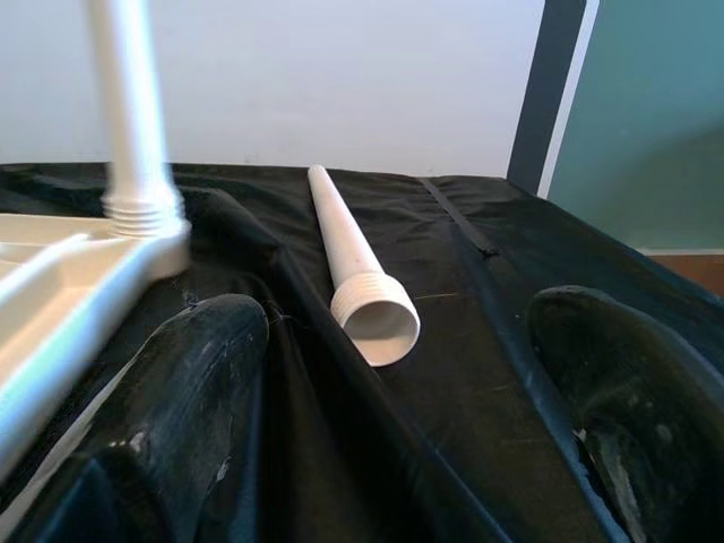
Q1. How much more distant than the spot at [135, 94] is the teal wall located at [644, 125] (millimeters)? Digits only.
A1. 539

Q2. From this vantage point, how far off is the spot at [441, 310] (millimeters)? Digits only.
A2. 294

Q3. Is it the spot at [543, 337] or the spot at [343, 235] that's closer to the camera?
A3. spot at [543, 337]

